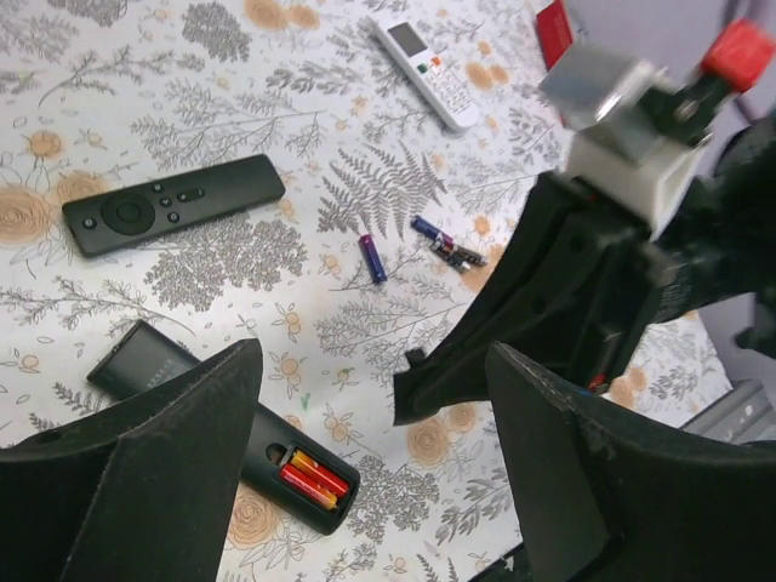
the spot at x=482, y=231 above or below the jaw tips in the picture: above
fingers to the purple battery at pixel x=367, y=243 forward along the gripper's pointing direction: 21.0 centimetres
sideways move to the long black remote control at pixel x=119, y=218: 16.8 centimetres left
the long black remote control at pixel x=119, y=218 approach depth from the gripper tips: 15.2 centimetres
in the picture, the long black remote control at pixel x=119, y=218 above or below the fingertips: above
